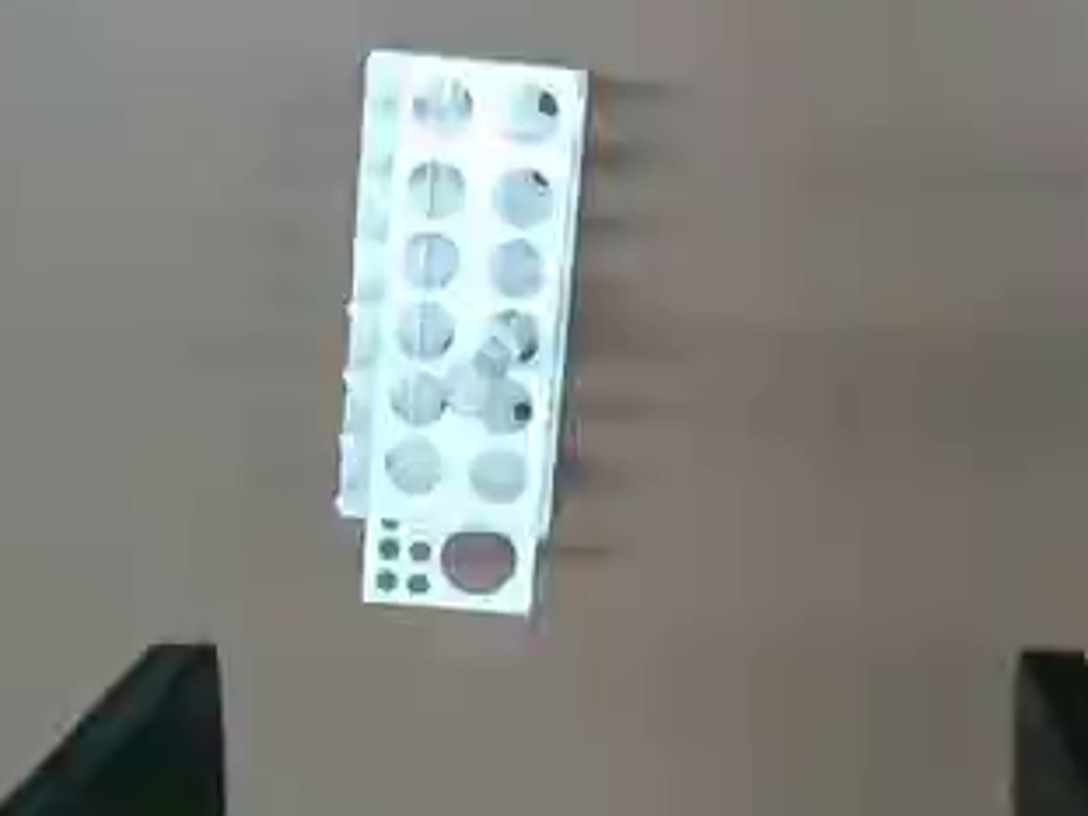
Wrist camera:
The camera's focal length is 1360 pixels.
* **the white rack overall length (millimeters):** 222
